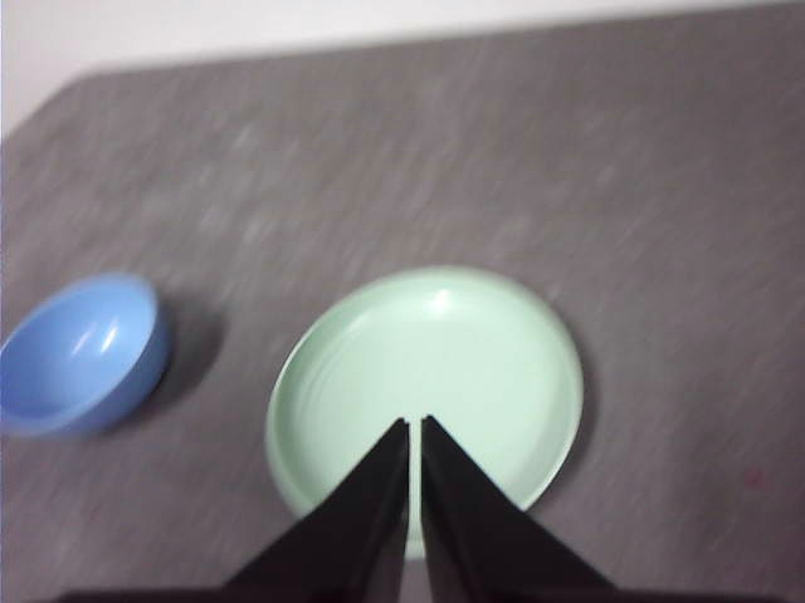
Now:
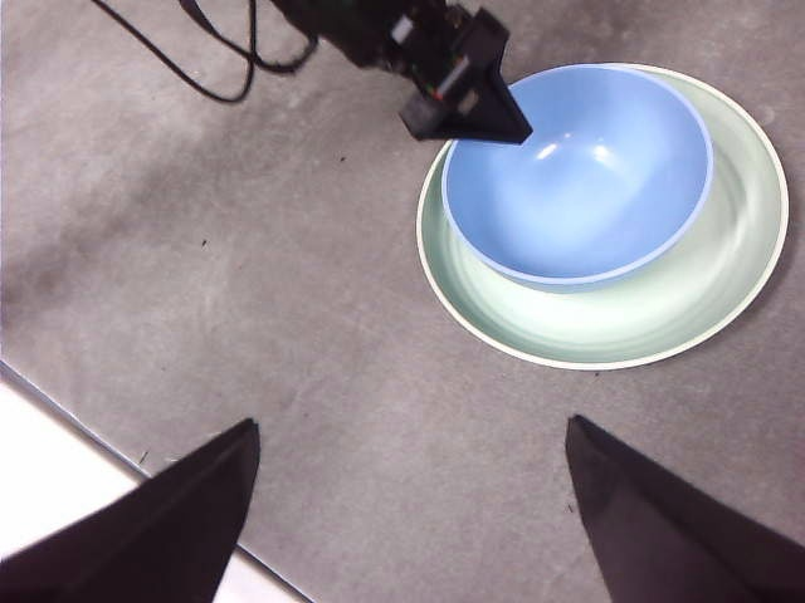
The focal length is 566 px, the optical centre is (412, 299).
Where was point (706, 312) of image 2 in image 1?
[536, 472]
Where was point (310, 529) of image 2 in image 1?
out of view
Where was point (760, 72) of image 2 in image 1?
[542, 258]
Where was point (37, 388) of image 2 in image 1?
out of view
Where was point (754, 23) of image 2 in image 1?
[530, 221]
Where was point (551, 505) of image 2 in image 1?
out of view
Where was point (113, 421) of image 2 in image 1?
out of view
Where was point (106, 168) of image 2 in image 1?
out of view
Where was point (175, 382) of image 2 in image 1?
out of view
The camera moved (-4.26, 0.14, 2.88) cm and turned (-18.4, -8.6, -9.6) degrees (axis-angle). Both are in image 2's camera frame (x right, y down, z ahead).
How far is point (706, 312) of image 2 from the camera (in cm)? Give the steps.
Match in image 1: (536, 472)
Lens distortion: small
Without the rotation = (536, 472) rotated by (18.4, 8.6, 9.6) degrees = (604, 314)
Disparity in x = 604 - 706 = -102 px
Pixels from centre = 604 - 412 = 192 px
Depth = (focal length * move right - pixels from centre * move ahead) / disparity = (566 * (-4.26) - 192 * 2.88) / (-102) = (-2411.16 - 552.96) / (-102) = -2964.12 / (-102) = 29.1 cm
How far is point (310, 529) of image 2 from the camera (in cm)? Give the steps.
Match in image 1: out of view, so can't triangulate
Estimated depth: about 32.2 cm
